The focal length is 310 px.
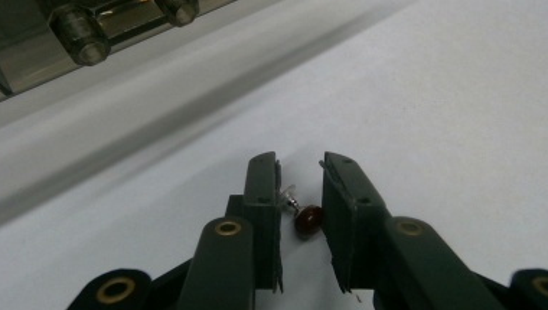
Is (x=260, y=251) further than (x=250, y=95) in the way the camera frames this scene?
No

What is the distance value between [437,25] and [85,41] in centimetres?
15.8

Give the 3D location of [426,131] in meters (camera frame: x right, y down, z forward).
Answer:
(0.063, -0.010, 0.131)

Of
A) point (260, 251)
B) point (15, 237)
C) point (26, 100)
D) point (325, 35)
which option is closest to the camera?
point (260, 251)

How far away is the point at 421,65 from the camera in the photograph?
0.481ft

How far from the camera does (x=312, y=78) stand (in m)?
0.137

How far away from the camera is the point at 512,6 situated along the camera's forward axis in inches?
6.72

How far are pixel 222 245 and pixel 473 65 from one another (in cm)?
14.9

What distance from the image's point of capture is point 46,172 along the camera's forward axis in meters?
0.109

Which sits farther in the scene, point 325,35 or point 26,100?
point 325,35

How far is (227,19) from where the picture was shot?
0.148 m

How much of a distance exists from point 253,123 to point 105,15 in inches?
2.48

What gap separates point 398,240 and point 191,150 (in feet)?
0.264

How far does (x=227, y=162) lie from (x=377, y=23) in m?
0.103

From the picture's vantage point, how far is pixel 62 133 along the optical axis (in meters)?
0.116

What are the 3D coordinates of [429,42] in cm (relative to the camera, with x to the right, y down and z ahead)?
(7.5, -5.5, 15.4)

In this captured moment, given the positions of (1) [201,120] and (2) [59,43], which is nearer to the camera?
(2) [59,43]

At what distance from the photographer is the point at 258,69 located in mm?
137

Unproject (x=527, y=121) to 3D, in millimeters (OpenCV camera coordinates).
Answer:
(110, -14, 138)

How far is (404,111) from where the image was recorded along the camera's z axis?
0.441ft

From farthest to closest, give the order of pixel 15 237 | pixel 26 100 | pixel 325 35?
pixel 325 35 → pixel 26 100 → pixel 15 237

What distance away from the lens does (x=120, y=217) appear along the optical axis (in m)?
0.105

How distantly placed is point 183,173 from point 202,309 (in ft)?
0.230
